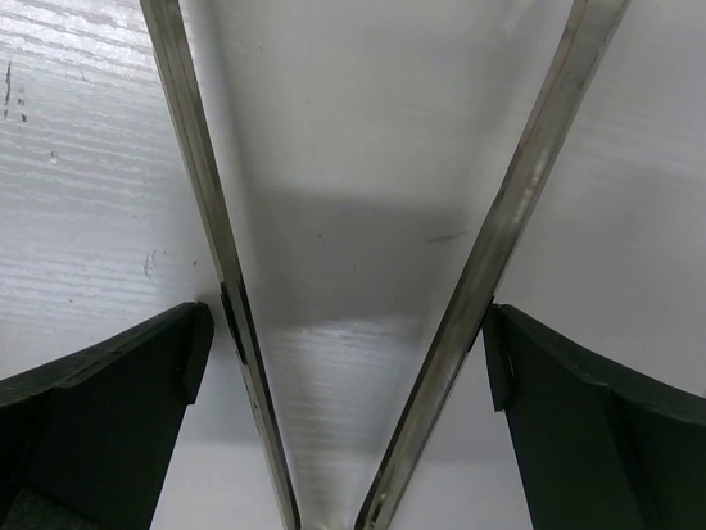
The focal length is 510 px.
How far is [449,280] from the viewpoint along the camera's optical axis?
0.15 metres

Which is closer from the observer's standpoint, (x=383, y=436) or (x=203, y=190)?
(x=203, y=190)

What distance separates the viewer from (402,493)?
7.19 inches

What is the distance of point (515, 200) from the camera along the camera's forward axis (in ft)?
0.48

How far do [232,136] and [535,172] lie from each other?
0.279ft

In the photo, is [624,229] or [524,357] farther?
[624,229]

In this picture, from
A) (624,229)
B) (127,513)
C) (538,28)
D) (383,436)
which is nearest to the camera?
(127,513)

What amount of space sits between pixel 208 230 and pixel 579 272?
0.11m

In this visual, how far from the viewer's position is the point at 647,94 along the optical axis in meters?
0.14

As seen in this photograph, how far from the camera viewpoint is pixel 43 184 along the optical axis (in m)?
0.13

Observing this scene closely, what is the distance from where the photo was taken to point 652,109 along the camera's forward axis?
139 millimetres

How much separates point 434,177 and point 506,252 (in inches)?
1.28

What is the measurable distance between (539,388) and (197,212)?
0.10 m

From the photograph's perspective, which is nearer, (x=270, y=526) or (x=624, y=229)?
(x=624, y=229)

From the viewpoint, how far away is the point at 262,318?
153mm

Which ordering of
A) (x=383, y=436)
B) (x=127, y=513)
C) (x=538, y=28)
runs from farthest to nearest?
(x=383, y=436) > (x=538, y=28) > (x=127, y=513)

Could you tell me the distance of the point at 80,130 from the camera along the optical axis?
12.9cm

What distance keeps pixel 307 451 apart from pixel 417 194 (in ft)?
0.31

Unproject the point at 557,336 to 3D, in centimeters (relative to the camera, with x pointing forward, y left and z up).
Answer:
(11.4, -4.7, -1.6)

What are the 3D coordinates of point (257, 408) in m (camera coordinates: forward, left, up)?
(0.164, 0.031, -0.046)

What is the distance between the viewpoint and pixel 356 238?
0.479ft

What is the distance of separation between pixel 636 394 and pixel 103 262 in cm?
13.3

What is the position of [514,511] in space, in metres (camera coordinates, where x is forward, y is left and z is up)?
(0.193, -0.062, -0.094)
